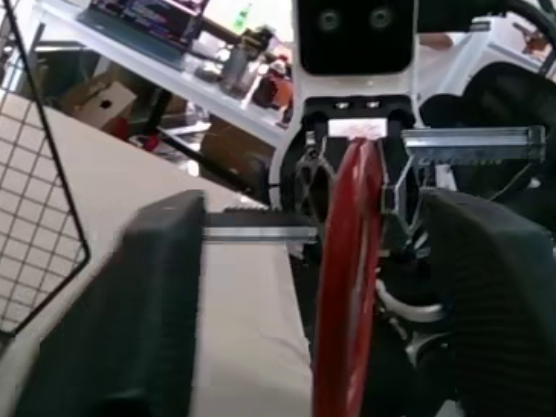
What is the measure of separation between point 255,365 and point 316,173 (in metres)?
0.270

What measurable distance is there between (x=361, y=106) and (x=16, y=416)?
0.169 metres

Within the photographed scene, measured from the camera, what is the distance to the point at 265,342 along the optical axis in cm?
46.7

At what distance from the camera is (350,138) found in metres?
0.200

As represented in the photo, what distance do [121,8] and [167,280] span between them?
171.2cm

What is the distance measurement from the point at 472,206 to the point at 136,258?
0.054 metres

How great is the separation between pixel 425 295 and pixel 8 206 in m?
0.312

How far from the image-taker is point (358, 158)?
0.356 feet

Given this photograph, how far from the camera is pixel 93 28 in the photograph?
147.9cm

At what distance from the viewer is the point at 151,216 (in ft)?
0.292

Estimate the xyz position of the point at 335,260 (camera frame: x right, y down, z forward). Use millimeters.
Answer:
(10, 9, 105)

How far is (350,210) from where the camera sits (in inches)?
4.13

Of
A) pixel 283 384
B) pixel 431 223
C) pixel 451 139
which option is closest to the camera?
pixel 431 223

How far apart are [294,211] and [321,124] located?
32 mm

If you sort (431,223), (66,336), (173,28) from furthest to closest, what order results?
(173,28) → (431,223) → (66,336)

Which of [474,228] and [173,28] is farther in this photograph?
[173,28]

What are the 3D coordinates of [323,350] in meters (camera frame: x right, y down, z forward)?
(0.008, 0.025, 0.108)

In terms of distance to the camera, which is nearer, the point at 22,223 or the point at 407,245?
the point at 407,245

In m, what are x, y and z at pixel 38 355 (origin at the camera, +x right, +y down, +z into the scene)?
(-0.027, 0.017, 0.068)

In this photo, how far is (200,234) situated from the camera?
93mm

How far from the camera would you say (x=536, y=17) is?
0.237m

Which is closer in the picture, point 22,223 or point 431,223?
point 431,223

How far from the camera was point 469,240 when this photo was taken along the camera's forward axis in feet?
0.294
